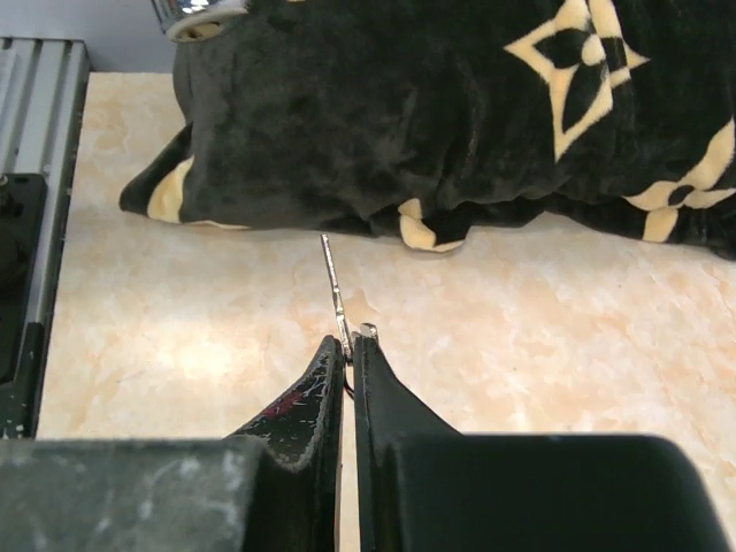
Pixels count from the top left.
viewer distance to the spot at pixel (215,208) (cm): 42.0
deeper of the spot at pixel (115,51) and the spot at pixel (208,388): spot at pixel (115,51)
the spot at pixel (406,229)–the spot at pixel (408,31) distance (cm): 16.5
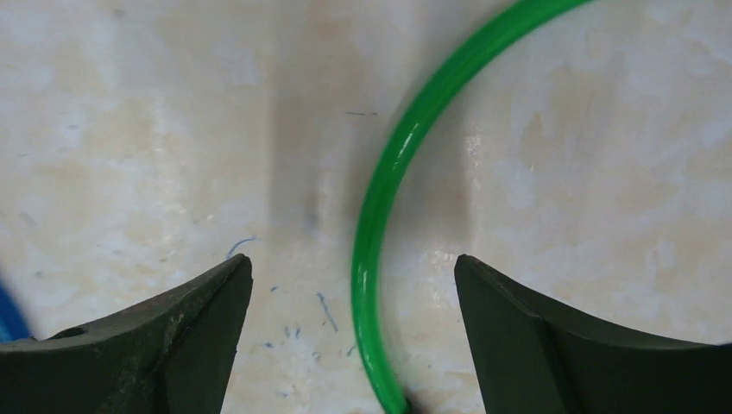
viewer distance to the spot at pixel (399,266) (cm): 18.1
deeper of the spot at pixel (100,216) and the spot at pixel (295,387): spot at pixel (295,387)
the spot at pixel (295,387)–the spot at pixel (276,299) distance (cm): 5.8
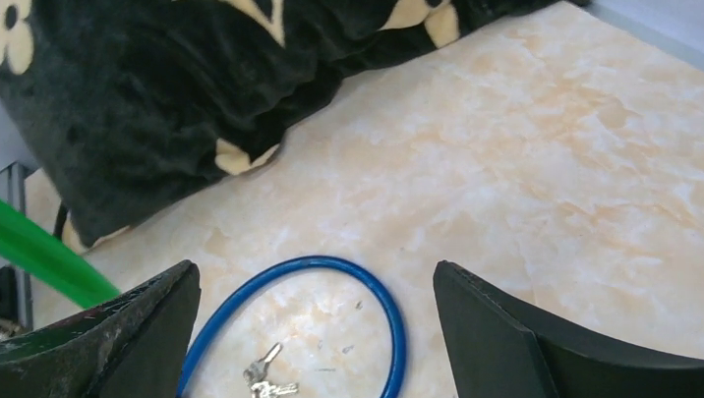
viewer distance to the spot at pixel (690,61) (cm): 40.0
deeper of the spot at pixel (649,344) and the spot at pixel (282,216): spot at pixel (282,216)
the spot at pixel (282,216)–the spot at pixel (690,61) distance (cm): 40.7
